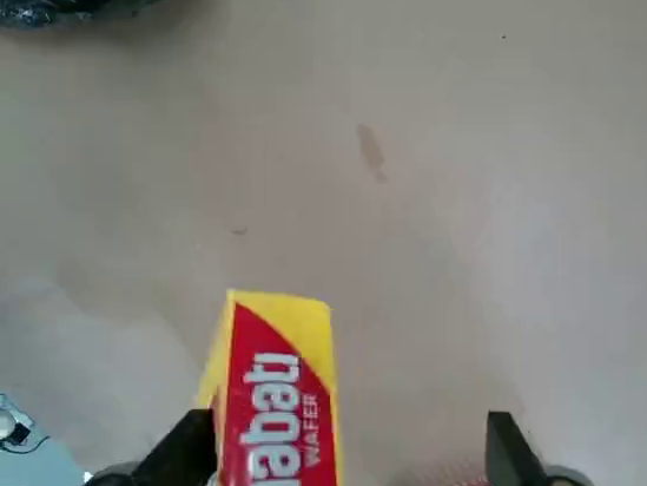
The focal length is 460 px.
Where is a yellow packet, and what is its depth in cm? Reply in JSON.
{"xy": [268, 386], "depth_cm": 12.8}
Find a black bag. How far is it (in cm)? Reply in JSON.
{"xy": [32, 4], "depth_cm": 43.8}
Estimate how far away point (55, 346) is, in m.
0.702
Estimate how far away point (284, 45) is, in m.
0.500
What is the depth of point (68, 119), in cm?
54.4
